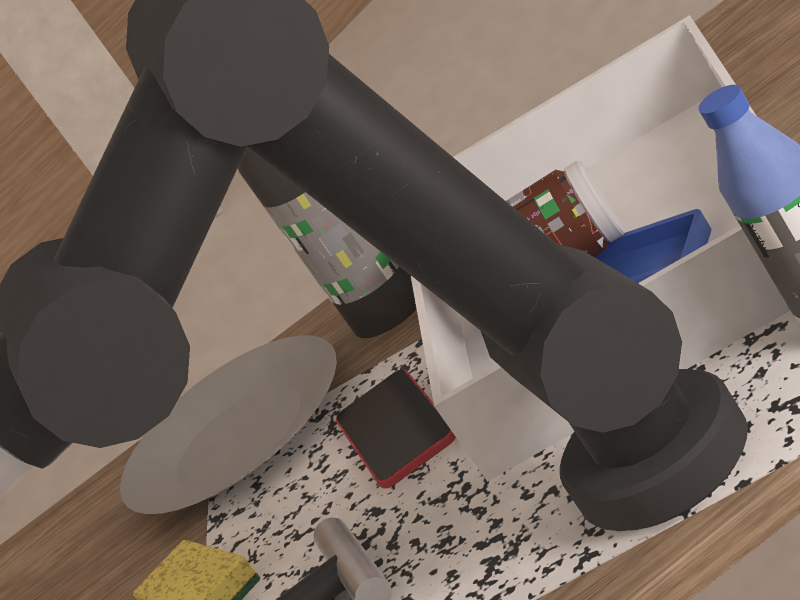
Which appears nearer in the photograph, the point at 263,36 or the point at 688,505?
the point at 263,36

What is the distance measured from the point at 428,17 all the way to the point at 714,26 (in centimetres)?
320.4

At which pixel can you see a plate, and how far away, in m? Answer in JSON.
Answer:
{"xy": [228, 424], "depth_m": 1.761}

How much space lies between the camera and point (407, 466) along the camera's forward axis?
59.73 inches

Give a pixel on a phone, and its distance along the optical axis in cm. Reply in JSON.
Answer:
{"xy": [394, 428], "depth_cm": 157.4}

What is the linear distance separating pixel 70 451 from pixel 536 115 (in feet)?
8.281

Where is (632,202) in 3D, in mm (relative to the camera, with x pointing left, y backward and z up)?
(-195, -1671, 82)

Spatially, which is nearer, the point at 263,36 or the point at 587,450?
the point at 263,36

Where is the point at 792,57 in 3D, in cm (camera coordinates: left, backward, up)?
(-34.1, -173.2, 21.1)

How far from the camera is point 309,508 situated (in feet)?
5.135

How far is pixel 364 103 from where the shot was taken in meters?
1.173

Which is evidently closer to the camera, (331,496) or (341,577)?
(341,577)

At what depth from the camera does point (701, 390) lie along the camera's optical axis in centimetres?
131.9

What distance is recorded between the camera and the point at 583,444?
4.302ft

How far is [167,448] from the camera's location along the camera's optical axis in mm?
1775

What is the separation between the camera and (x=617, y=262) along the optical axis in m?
1.594

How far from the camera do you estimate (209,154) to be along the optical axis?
1129 millimetres

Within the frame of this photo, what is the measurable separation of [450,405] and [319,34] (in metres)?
0.379

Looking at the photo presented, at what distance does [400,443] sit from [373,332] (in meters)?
0.217
